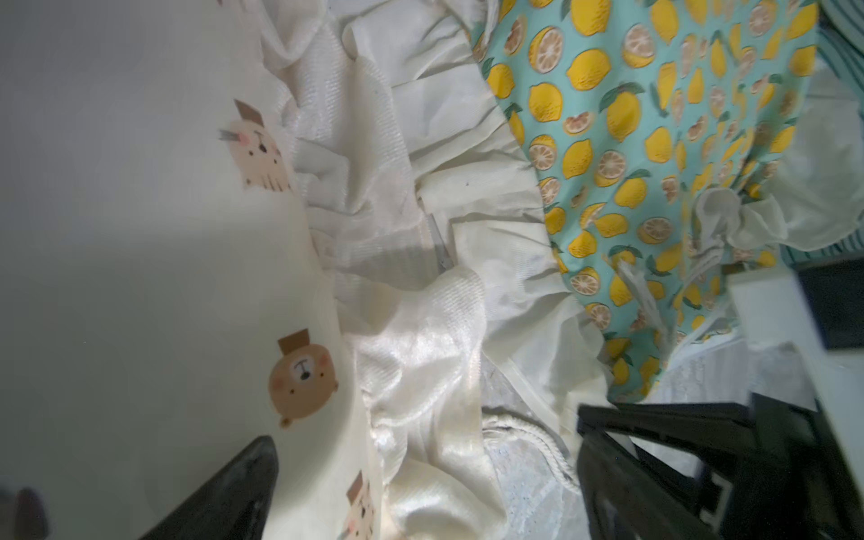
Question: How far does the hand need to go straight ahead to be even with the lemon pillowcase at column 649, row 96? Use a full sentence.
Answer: Projected onto the approach axis, the distance from the fingertips to the lemon pillowcase at column 649, row 96 comes to 160 mm.

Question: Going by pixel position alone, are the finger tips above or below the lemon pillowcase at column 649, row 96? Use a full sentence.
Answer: The finger tips appear below the lemon pillowcase at column 649, row 96 in the image.

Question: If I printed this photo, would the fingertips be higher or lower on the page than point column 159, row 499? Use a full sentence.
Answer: In the photo, the fingertips appear higher than point column 159, row 499.

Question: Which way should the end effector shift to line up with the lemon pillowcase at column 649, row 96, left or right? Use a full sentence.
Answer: Aligning the TCP with the lemon pillowcase at column 649, row 96 requires a shift to the right.

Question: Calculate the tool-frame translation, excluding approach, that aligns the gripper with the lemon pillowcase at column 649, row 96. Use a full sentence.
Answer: Aligning the claw with the lemon pillowcase at column 649, row 96 in the gripper's own frame takes 143 mm right and 95 mm up.

